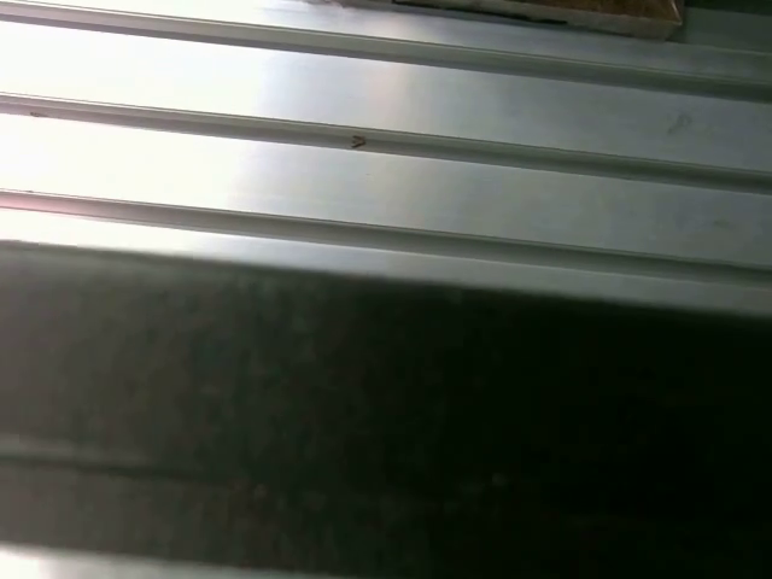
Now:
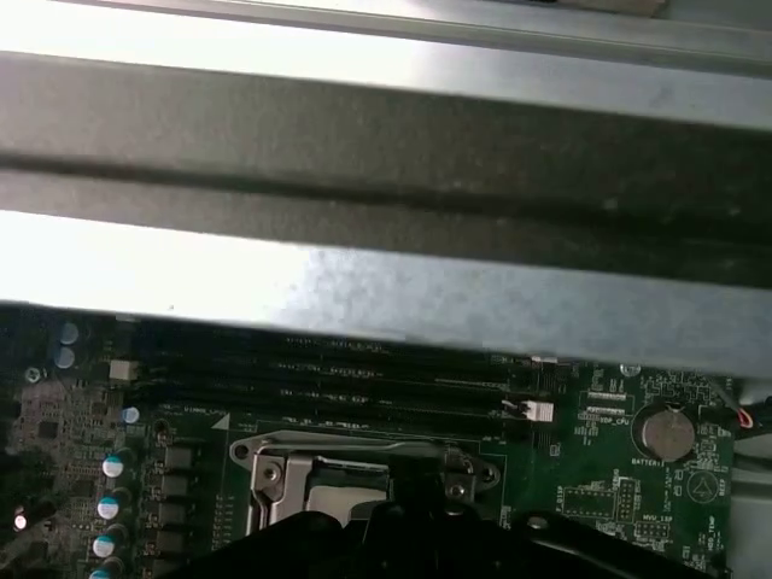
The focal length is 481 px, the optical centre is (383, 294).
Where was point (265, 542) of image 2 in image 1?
on the gripper
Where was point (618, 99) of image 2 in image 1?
[633, 128]
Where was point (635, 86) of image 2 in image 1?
[651, 114]
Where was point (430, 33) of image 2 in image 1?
[430, 57]
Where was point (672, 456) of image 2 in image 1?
hidden
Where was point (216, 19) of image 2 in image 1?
[200, 42]
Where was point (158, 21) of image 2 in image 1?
[138, 43]
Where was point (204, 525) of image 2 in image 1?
out of view
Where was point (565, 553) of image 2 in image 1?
out of view
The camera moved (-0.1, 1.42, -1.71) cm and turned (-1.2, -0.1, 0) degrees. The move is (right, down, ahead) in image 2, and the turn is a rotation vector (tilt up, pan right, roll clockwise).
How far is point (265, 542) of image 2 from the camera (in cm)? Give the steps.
In image 1: it moves with the camera, so can't triangulate
Estimated depth ≈ 9.6 cm
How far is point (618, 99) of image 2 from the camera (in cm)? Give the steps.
In image 1: (633, 128)
Lens distortion: small
Without the rotation = (633, 128) rotated by (1.2, 0.1, 0) degrees = (636, 116)
Parallax in x = 636 - 618 = 18 px
Pixels from centre = 636 - 383 = 253 px
Depth = (focal length × move right - pixels from centre × move ahead) / parallax = (481 × (-0.1) - 253 × (-1.71)) / 18 = (-48.1 - (-432.63)) / 18 = 384.53 / 18 = 21.4 cm
